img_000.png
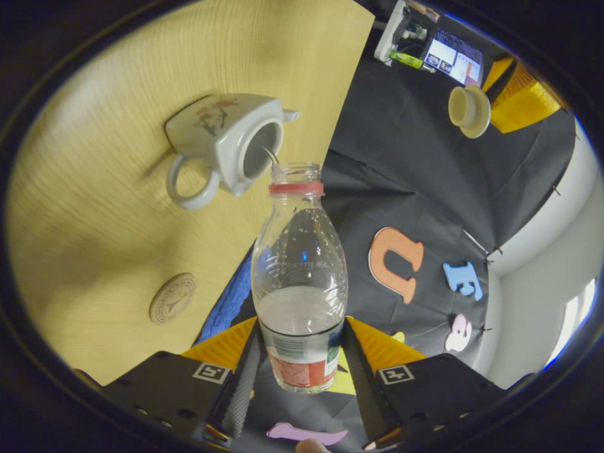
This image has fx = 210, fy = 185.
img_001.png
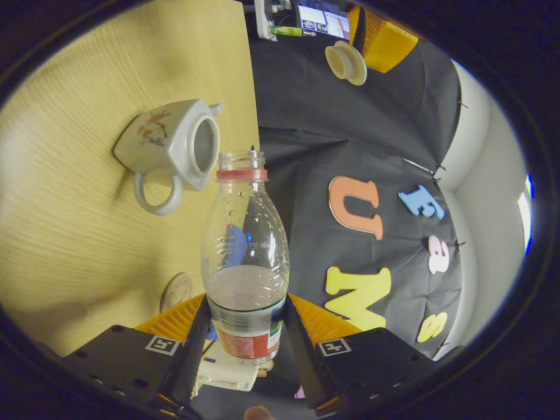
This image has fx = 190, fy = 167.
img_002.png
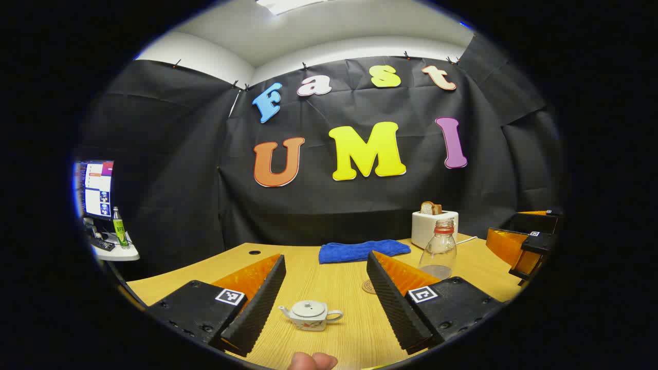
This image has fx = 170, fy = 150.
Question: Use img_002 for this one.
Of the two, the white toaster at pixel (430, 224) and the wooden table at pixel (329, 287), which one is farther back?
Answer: white toaster

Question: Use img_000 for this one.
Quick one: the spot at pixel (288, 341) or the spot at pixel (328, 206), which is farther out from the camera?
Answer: spot at pixel (328, 206)

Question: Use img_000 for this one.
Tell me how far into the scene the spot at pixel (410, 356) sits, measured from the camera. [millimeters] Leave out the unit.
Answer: 74

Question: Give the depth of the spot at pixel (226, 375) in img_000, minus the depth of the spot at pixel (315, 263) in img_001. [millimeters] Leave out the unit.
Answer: -583

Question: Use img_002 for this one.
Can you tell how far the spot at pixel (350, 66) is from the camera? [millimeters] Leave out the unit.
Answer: 786

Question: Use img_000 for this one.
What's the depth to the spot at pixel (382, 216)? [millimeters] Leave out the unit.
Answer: 709

